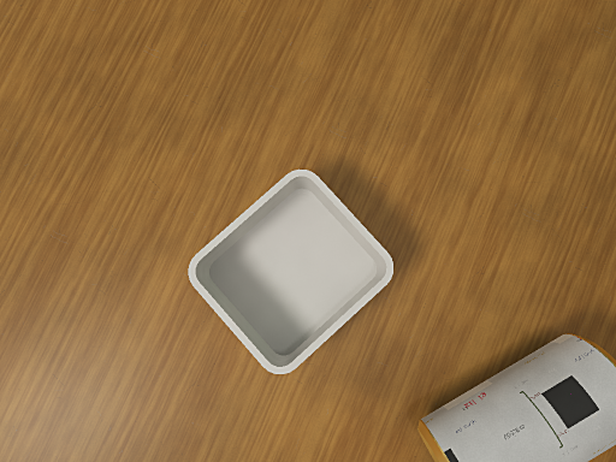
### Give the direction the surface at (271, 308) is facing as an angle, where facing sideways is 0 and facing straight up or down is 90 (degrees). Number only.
90

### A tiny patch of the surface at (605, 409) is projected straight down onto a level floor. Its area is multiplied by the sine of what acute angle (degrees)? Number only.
89

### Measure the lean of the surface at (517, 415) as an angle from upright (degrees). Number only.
54

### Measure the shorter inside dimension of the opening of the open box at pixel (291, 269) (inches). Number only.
3.4

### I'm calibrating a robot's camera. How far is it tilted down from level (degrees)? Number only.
84

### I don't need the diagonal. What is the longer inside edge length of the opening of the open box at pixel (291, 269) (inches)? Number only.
3.8

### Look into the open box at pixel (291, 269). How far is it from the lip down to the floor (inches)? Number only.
1.6

